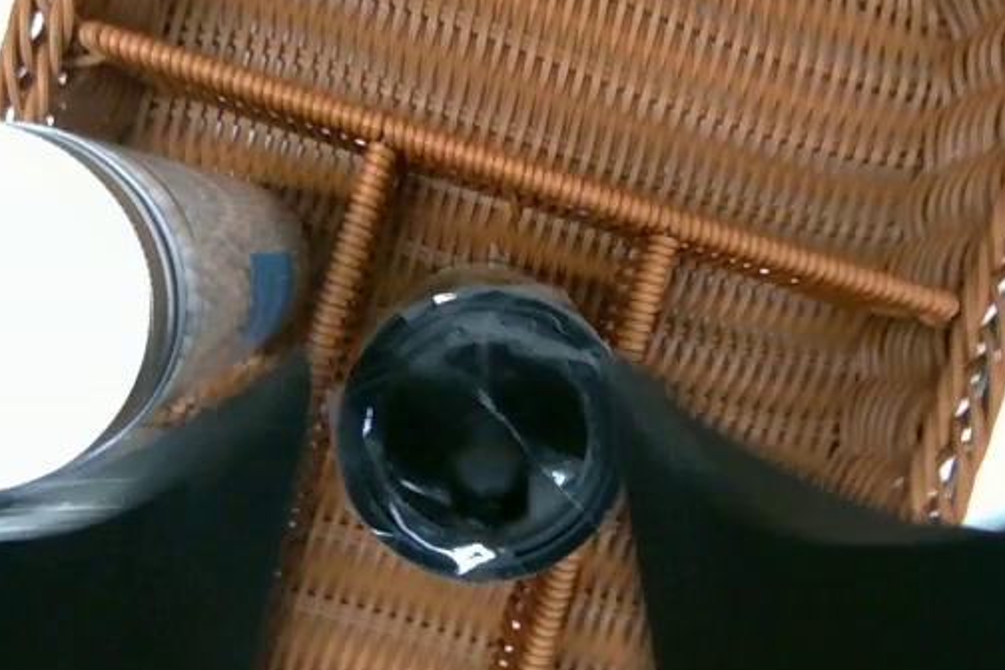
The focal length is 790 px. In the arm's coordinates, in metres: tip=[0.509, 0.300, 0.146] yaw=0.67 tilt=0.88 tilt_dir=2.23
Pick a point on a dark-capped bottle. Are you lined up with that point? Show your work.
Dark-capped bottle: pixel (473, 429)
Going straight down, the gripper lands at: (459, 363)
Error right in the picture ≈ 0.003 m
Error up in the picture ≈ -0.012 m
Picture right, in the arm's axes = (cos(yaw), sin(yaw)) = (cos(0.67), sin(0.67)) = (0.784, 0.621)
Picture up, in the arm's axes = (-sin(yaw), cos(yaw)) = (-0.621, 0.784)
Move = error right × picture right + error up × picture up = 0.003 × (0.784, 0.621) + (-0.012) × (-0.621, 0.784) = (0.010, -0.008) m
Goal = tip + move = (0.509, 0.300) + (0.010, -0.008) = (0.519, 0.292) m
Distance to move = √(0.010² + (-0.008)²) = 0.013 m
Lined up (within 0.02 m)? 0.013 < 0.02, so yes
